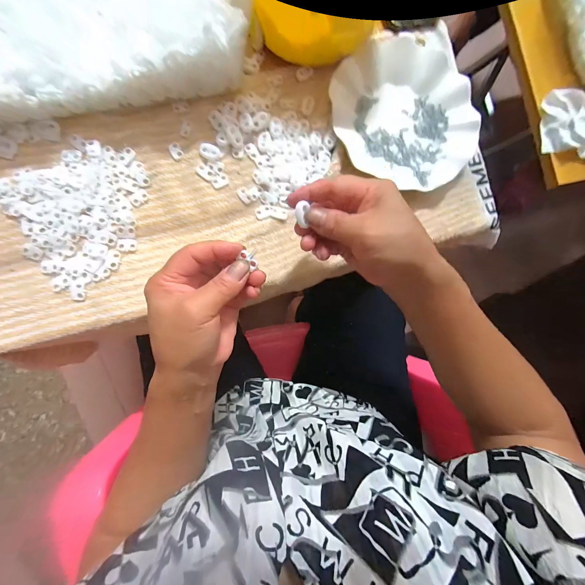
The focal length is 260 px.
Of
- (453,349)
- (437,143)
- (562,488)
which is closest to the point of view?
(562,488)

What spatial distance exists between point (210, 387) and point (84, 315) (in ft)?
0.52

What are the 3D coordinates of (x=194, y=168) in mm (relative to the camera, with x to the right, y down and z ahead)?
(-108, -137, 290)

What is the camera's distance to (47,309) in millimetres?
267

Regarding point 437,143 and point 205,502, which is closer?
point 205,502

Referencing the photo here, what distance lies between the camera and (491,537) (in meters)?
0.15

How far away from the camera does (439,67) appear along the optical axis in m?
0.33

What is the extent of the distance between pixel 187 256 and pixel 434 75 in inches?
14.99

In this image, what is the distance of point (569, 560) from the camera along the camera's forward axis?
145 millimetres

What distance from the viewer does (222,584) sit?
149mm

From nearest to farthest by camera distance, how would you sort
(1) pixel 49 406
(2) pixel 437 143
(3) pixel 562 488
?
(3) pixel 562 488
(2) pixel 437 143
(1) pixel 49 406

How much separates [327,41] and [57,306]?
40.6 centimetres

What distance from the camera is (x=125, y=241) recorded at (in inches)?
10.94

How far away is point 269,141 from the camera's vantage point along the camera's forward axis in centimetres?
30.0

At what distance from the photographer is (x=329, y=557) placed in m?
0.16

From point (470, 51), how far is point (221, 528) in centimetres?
130.8

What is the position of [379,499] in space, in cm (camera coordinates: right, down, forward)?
(5.6, 13.2, 16.8)

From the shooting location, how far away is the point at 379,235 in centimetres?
18.7

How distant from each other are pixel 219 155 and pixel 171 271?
162 mm

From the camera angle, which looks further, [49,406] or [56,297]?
[49,406]

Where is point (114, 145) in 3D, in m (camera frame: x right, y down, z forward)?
(-0.188, -0.156, 0.279)

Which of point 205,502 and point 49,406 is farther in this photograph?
point 49,406

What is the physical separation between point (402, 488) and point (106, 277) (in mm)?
318
